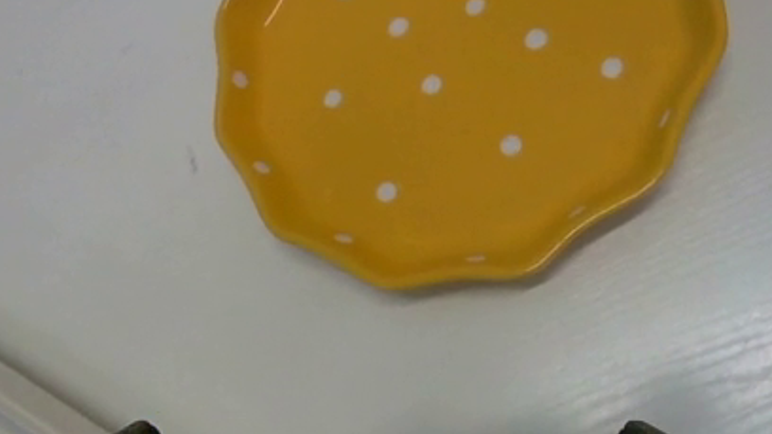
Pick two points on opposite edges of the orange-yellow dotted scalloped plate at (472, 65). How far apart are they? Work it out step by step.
Physical size ≈ 16.9 cm
Edges: (218, 77), (710, 77)
Size in pixels = 710 - 218 = 492 px
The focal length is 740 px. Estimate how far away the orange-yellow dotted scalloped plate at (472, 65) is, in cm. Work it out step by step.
Distance from the camera = focal length × physical size / size in pixels = 740 × 16.9 / 492 = 25.4 cm
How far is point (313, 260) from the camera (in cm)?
27.2
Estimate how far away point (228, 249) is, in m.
0.285
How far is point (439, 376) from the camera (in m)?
0.249
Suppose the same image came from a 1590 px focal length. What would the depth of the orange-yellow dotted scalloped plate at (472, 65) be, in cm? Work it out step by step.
Distance from the camera = focal length × physical size / size in pixels = 1590 × 16.9 / 492 = 54.6 cm
